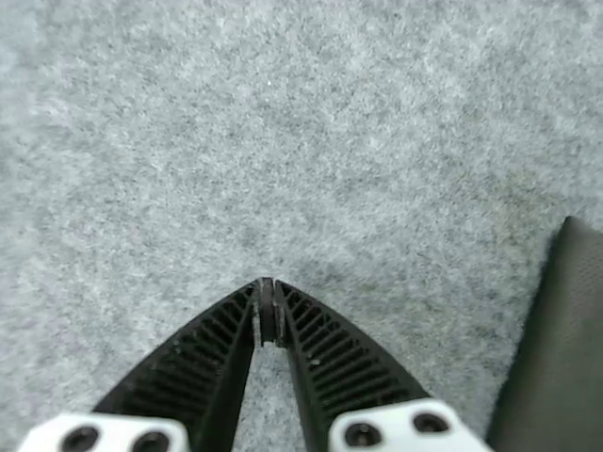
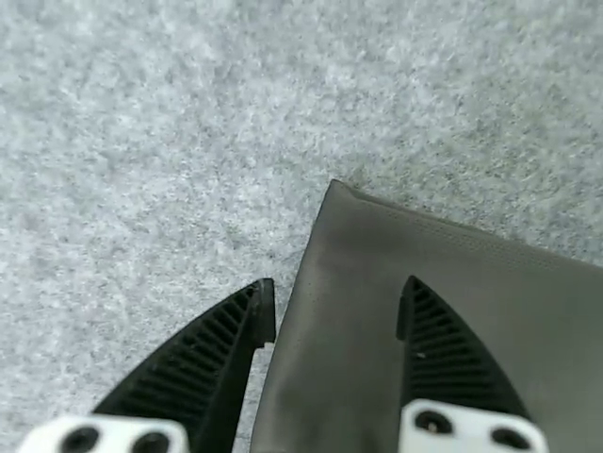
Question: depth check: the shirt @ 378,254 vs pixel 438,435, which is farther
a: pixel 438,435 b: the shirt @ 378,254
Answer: b

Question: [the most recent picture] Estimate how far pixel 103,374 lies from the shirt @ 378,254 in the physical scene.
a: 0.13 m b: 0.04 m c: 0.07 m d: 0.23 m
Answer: a

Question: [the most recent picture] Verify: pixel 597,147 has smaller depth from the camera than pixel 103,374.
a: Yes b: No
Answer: a

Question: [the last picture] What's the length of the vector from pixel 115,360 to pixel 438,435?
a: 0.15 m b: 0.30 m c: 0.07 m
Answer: a

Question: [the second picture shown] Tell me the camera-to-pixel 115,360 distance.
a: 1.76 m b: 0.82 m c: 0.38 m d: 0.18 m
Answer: d

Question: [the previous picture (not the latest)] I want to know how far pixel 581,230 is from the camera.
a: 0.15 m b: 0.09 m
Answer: a

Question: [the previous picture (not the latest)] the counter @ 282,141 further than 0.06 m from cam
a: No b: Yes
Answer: b

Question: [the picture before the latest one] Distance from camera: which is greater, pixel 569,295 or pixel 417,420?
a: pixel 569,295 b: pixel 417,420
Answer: a

